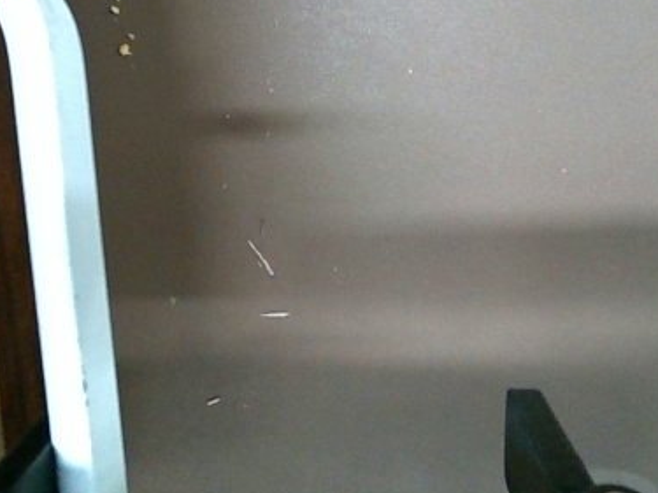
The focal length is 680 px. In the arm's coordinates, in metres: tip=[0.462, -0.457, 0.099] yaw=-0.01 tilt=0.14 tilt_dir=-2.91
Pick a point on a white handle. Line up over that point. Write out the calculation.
White handle: at (37, 25)
Where the gripper would land: (360, 271)
Gap right in the picture: about -0.036 m
Gap up in the picture: about 0.090 m
Picture right, in the arm's axes = (cos(yaw), sin(yaw)) = (cos(-0.01), sin(-0.01)) = (1.000, -0.010)
Picture up, in the arm's axes = (-sin(yaw), cos(yaw)) = (0.010, 1.000)
Move = gap right * picture right + gap up * picture up = -0.036 * (1.000, -0.010) + 0.090 * (0.010, 1.000) = (-0.035, 0.090) m
Target = tip + move = (0.462, -0.457) + (-0.035, 0.090) = (0.427, -0.367) m
Length of the move = sqrt((-0.035)^2 + 0.090^2) = 0.097 m
Lined up to begin with (within 0.02 m)? 0.097 >= 0.02, so no
